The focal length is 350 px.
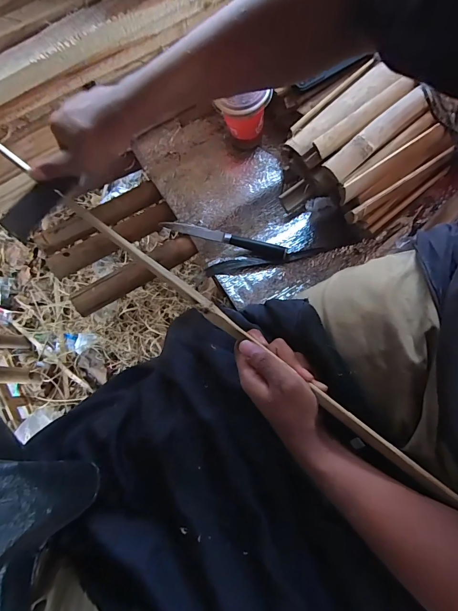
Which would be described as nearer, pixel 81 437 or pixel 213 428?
pixel 213 428

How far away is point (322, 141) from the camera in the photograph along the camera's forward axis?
477 mm

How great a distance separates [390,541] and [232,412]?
19.9 centimetres

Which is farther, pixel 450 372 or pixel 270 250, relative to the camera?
pixel 270 250

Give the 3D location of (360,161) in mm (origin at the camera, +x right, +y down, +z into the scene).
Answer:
(179, -195, 471)

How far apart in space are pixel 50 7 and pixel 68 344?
2.697ft

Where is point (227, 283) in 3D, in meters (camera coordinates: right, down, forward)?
(-0.003, -0.037, 0.579)

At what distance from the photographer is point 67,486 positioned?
421 mm

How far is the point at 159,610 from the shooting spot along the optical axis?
1.292 feet

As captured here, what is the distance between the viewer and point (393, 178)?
19.55 inches

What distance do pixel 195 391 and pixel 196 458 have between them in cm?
8.0

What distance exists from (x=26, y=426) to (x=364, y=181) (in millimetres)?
1032

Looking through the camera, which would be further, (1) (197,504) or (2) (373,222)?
(2) (373,222)

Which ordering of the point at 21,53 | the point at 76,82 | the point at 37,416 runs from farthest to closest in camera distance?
the point at 37,416
the point at 76,82
the point at 21,53

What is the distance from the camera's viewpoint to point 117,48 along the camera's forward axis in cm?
53.1

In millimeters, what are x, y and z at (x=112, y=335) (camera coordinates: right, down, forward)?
(-351, 91, 1051)

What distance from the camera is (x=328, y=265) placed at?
582mm

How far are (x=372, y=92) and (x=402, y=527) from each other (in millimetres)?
530

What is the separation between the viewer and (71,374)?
1051 mm

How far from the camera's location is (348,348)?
0.391m

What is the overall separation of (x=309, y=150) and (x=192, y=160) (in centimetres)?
25.1

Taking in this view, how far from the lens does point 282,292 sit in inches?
22.45

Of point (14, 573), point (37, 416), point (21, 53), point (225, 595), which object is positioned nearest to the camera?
point (225, 595)
